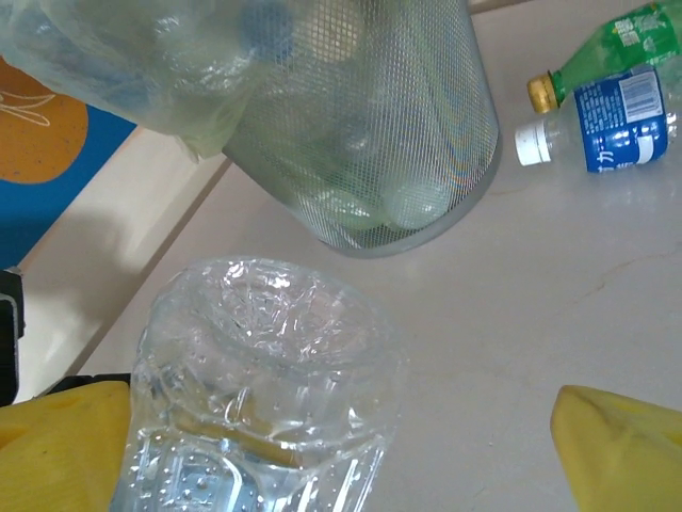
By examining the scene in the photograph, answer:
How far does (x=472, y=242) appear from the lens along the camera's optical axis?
0.34m

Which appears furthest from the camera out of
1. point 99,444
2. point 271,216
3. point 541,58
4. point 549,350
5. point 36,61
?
point 271,216

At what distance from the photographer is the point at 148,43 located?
0.21 m

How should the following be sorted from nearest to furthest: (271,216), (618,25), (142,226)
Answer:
(618,25), (271,216), (142,226)

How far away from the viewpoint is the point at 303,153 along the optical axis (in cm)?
29.8

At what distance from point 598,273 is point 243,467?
24.5 centimetres

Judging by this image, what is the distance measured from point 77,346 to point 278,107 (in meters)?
0.55

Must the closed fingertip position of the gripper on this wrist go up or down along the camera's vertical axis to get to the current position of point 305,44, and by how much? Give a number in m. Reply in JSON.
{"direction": "up", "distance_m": 0.150}

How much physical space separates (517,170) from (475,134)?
6.3 centimetres

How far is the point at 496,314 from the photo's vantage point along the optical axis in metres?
0.29

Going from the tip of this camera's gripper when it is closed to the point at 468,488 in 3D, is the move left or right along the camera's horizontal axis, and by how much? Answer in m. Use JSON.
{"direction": "right", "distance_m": 0.074}

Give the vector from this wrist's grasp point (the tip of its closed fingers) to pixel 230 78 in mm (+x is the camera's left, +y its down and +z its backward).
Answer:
(62, -133, -139)

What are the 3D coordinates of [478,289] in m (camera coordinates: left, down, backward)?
(-0.104, 0.025, -0.311)

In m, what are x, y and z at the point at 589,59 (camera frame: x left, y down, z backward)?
(-0.190, -0.149, -0.314)

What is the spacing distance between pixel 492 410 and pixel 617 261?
125mm

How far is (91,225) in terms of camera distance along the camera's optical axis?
600mm

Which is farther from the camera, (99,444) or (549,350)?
(549,350)

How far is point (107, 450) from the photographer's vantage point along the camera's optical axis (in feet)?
0.28

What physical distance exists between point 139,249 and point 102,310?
10.7 centimetres

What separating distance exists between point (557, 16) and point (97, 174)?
2.015 ft

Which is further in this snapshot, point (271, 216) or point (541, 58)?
point (271, 216)

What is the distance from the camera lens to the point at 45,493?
6.8 cm

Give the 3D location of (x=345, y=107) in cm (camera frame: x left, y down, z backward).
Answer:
(-0.4, -9.5, -26.8)

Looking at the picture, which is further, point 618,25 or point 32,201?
point 32,201

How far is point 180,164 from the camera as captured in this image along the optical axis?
676 millimetres

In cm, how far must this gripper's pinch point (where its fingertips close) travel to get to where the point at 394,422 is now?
21.0

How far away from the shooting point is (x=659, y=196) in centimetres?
27.8
